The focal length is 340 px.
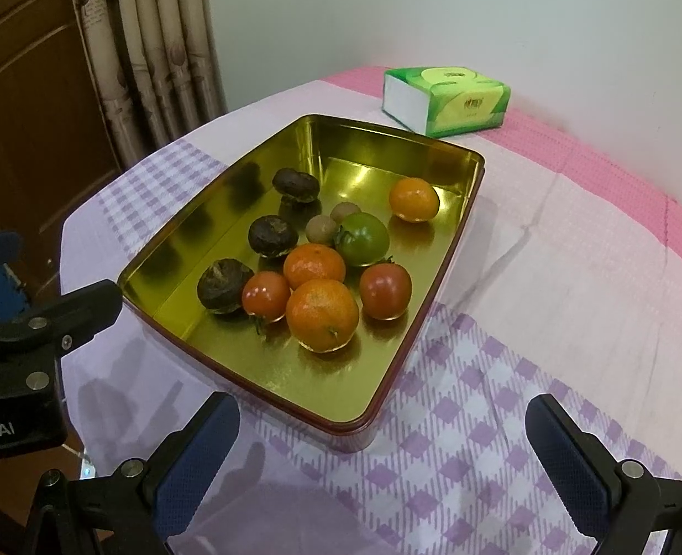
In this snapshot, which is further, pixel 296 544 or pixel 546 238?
pixel 546 238

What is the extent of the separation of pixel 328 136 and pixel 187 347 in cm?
23.9

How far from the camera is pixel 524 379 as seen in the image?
0.584 ft

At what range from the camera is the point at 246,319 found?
0.219 m

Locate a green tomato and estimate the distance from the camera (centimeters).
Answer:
[363,239], 22.1 centimeters

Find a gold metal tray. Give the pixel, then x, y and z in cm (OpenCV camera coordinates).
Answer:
[424, 309], at (4.0, 1.5, 15.9)

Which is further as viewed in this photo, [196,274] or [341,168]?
[341,168]

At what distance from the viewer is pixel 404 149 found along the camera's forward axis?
0.285 m

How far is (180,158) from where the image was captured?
36.9 cm

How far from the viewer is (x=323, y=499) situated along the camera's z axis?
0.477 feet

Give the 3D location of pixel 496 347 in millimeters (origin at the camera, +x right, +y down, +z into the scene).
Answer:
(97, 43, 194)

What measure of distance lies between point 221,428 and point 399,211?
0.683ft

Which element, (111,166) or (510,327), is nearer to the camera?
(510,327)

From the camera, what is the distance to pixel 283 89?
2.672ft

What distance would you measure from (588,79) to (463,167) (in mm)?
308

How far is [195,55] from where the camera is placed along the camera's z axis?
86.5cm

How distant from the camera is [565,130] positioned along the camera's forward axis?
1.301 feet

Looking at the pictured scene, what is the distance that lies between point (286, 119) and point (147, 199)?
0.661 feet

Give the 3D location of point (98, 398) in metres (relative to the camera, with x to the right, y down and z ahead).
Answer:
(-0.173, 0.080, 0.183)
